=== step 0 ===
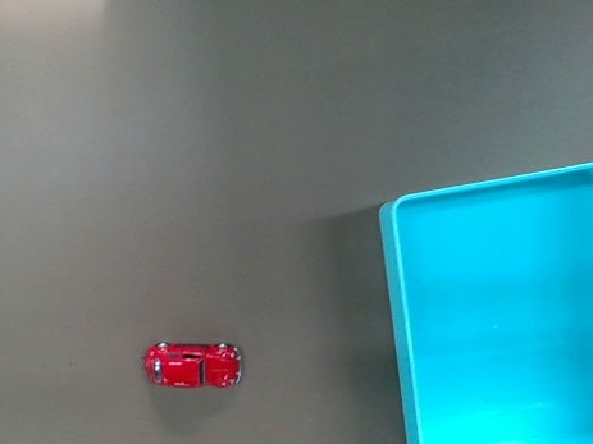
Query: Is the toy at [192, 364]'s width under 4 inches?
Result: yep
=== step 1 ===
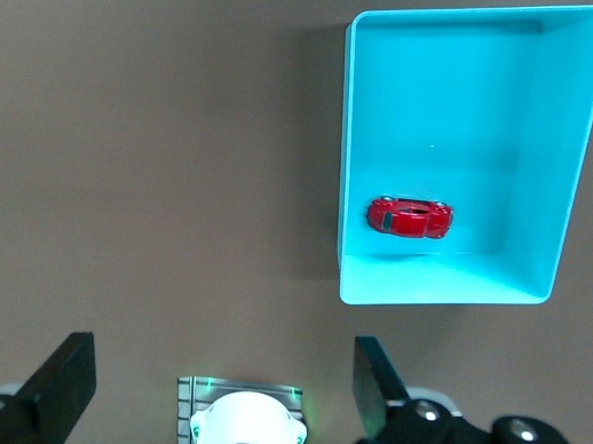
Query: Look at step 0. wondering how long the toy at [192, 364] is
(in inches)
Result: 4.0 inches
